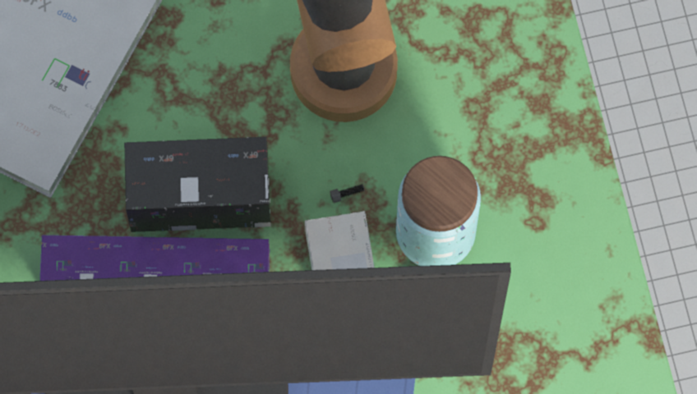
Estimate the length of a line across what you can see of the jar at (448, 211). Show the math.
Physical size ≈ 7.0 cm
Edge pixels: (398, 208), (477, 213)
Apparent size = √((477 - 398)² + (213 - 208)²) = 79 px
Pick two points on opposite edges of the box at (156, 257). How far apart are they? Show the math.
Physical size ≈ 20.6 cm
Edge pixels: (41, 257), (269, 257)
Apparent size = 269 - 41 = 228 px
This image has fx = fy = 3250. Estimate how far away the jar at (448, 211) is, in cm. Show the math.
Depth = focal length × physical size / apparent size = 3250 × 7.0 / 79 = 288.0 cm
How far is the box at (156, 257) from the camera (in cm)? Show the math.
Depth = focal length × physical size / apparent size = 3250 × 20.6 / 228 = 293.6 cm
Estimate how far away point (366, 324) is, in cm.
263.9
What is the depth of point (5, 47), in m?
3.006
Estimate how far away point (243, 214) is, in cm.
294.0
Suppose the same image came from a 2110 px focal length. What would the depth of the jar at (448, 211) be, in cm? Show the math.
Depth = focal length × physical size / apparent size = 2110 × 7.0 / 79 = 187.0 cm
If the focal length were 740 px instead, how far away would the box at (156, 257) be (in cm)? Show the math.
Depth = focal length × physical size / apparent size = 740 × 20.6 / 228 = 66.9 cm
